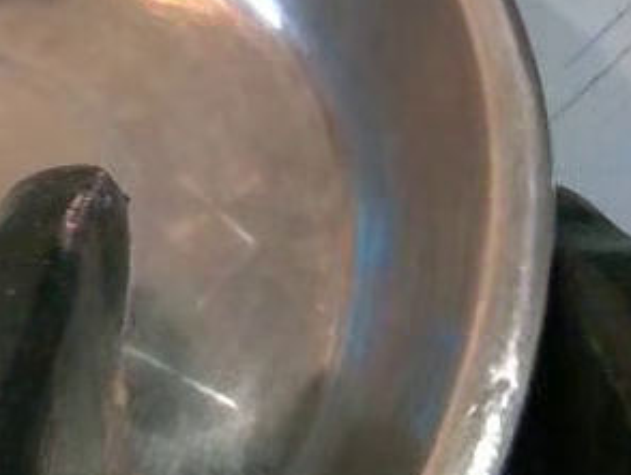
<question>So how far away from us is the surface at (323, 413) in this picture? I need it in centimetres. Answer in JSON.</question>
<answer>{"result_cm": 11}</answer>
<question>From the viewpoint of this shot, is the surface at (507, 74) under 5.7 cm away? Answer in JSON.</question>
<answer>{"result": false}</answer>
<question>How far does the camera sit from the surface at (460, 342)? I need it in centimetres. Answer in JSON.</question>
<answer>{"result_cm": 8}</answer>
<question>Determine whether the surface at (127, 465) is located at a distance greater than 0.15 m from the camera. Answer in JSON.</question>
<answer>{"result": false}</answer>
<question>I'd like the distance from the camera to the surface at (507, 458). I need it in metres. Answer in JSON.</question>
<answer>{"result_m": 0.07}</answer>
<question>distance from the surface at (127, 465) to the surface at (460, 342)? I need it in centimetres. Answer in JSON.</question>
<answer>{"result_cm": 5}</answer>
